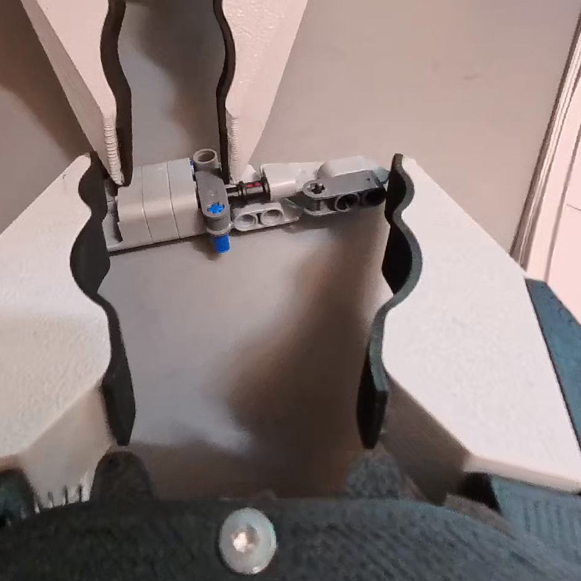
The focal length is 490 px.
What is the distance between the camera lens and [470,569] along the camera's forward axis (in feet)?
0.183

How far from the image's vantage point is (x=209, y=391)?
147 millimetres

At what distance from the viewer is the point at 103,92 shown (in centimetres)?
11.3

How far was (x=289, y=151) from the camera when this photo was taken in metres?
0.158

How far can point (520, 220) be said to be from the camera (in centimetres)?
16.5

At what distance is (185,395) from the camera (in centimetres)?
14.6

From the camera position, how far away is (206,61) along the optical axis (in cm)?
15.8

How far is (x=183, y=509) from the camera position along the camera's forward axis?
5.7cm
